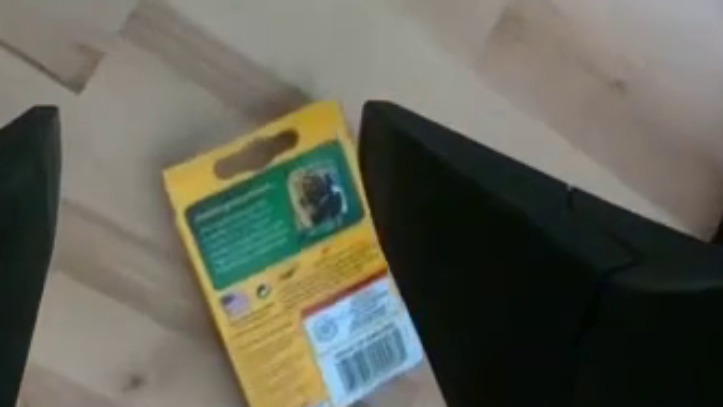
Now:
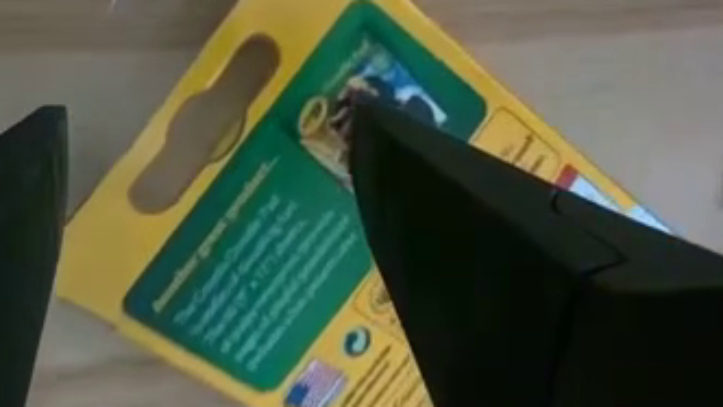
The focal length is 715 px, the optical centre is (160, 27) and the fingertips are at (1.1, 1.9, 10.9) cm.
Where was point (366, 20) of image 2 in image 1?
[336, 149]
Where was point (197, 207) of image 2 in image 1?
[235, 186]
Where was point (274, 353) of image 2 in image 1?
[227, 273]
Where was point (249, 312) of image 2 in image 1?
[228, 246]
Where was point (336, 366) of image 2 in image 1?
[249, 297]
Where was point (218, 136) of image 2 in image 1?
[258, 161]
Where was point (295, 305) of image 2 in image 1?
[246, 256]
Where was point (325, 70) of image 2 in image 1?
[311, 159]
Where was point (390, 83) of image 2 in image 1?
[332, 181]
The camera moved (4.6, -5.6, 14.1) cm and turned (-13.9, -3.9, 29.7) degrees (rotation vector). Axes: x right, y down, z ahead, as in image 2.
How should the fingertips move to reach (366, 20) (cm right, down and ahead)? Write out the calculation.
Same point in image 1: (336, 149)
Lens distortion: small
With the camera's turn undone = (336, 149) rotated by (13.9, 3.9, -29.7) degrees = (381, -136)
Shift in y = -136 - 20 = -156 px
Pixels from centre = -136 - 27 = -163 px
Depth = (focal length · move down - pixels from centre · move ahead) / shift = (715 · (-5.6) - (-163) · 14.1) / (-156) = (-4004 - (-2298.3)) / (-156) = -1705.7 / (-156) = 10.9 cm
Right of the camera = (x - centre x) · depth / focal length = (366 - 160) · 10.9 / 715 = 3.1 cm
Down from the camera = (y - centre y) · depth / focal length = (20 - 27) · 10.9 / 715 = -0.1 cm
From the fingertips = (right, down, depth) - fingertips = (3.1, -0.1, 10.9) - (1.1, 1.9, 10.9) = (2.0, -2.0, 0.0) cm
If I closed now, would that point be between the fingertips? no
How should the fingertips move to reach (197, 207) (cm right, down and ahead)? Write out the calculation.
Same point in image 1: (235, 186)
Lens distortion: small
With the camera's turn undone = (235, 186) rotated by (13.9, 3.9, -29.7) degrees = (306, -52)
Shift in y = -52 - 207 = -259 px
Pixels from centre = -52 - 27 = -79 px
Depth = (focal length · move down - pixels from centre · move ahead) / shift = (715 · (-5.6) - (-79) · 14.1) / (-259) = (-4004 - (-1113.9)) / (-259) = -2890.1 / (-259) = 11.2 cm
Right of the camera = (x - centre x) · depth / focal length = (197 - 160) · 11.2 / 715 = 0.6 cm
Down from the camera = (y - centre y) · depth / focal length = (207 - 27) · 11.2 / 715 = 2.8 cm
From the fingertips = (right, down, depth) - fingertips = (0.6, 2.8, 11.2) - (1.1, 1.9, 10.9) = (-0.5, 0.9, 0.3) cm
If I closed now, would that point be between the fingertips? maybe
